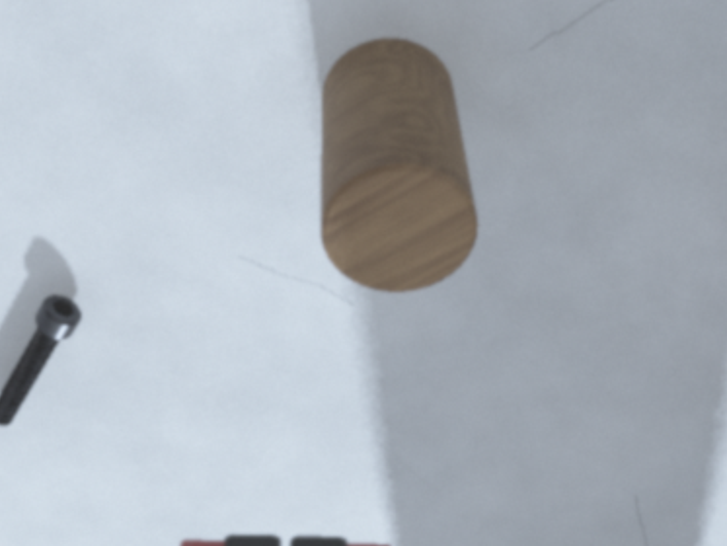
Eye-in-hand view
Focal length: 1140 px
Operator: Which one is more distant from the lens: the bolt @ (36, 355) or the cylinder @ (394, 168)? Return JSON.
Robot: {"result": "bolt"}
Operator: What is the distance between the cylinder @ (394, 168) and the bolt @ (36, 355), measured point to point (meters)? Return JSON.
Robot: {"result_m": 0.113}
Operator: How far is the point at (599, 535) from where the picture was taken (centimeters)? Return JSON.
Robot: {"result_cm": 30.5}
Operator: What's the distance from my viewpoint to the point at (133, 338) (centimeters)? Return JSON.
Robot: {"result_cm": 26.1}
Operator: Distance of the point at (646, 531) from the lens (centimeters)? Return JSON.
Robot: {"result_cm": 30.4}
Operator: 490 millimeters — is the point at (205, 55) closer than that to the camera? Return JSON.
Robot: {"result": true}
